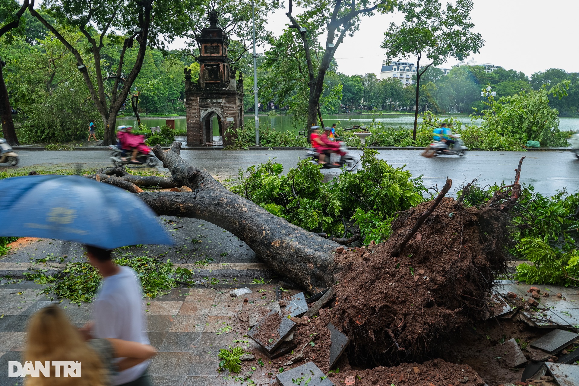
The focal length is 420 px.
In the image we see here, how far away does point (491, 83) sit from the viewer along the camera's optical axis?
5866cm

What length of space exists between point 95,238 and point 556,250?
20.9 feet

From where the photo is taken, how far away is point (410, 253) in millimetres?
4289

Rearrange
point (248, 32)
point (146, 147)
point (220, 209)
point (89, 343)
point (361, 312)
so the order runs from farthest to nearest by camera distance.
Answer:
1. point (248, 32)
2. point (146, 147)
3. point (220, 209)
4. point (361, 312)
5. point (89, 343)

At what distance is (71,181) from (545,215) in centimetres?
732

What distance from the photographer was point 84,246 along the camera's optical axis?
94.7 inches

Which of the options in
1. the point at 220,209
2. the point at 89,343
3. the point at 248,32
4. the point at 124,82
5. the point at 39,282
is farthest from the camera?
the point at 248,32

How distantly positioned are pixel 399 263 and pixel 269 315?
1539 millimetres

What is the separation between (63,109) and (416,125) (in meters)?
26.3

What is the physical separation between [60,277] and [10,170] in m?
13.4

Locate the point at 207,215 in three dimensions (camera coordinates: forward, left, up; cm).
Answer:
(748, 148, -41)

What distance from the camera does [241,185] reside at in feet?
34.8

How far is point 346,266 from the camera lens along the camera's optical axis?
195 inches

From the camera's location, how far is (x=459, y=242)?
13.9 ft

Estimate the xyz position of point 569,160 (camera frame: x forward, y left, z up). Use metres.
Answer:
(18.78, -12.59, 1.45)

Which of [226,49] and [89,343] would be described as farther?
[226,49]

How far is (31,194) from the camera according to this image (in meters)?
2.23

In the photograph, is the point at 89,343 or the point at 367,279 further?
the point at 367,279

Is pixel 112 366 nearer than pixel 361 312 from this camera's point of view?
Yes

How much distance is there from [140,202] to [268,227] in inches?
160

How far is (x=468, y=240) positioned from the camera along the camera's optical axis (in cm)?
429

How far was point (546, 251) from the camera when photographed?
5.83 metres

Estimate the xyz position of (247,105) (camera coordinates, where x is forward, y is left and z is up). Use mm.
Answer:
(78312, 7836, 16323)
